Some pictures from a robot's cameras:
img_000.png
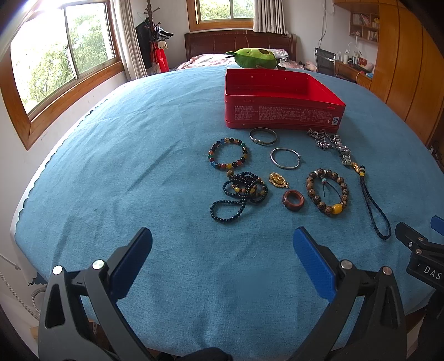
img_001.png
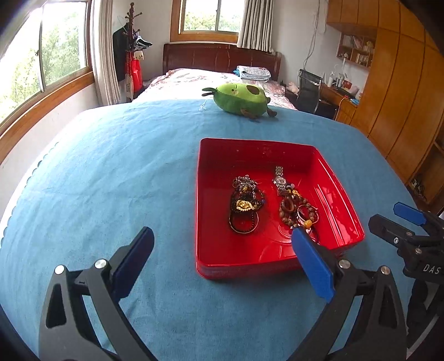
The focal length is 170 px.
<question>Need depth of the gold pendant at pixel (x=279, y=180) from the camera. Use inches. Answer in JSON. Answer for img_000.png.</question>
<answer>{"value_in": 9.0}</answer>
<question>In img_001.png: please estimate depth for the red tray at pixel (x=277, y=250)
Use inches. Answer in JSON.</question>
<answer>{"value_in": 9.6}</answer>
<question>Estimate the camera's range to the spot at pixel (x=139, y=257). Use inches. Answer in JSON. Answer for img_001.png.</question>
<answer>{"value_in": 3.3}</answer>
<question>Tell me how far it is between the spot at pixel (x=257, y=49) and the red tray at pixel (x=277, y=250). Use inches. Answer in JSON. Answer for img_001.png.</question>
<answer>{"value_in": 107.5}</answer>
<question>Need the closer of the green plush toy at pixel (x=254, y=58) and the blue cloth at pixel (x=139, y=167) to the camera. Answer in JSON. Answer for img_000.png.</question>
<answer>{"value": "blue cloth"}</answer>
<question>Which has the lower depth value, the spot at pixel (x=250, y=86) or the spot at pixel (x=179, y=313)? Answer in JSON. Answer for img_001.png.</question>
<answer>{"value": "spot at pixel (x=179, y=313)"}</answer>
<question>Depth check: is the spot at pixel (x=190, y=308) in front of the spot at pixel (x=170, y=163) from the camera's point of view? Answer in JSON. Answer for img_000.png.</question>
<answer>{"value": true}</answer>
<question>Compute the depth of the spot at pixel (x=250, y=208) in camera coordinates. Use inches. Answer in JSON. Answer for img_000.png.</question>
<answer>{"value_in": 8.1}</answer>
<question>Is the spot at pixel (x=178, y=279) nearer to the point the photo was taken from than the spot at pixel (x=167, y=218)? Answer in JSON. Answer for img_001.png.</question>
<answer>{"value": true}</answer>
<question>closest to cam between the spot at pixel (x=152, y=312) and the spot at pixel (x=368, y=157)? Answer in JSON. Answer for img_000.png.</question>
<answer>{"value": "spot at pixel (x=152, y=312)"}</answer>
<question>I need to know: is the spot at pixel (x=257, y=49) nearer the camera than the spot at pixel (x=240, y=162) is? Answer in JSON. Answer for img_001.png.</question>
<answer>{"value": false}</answer>
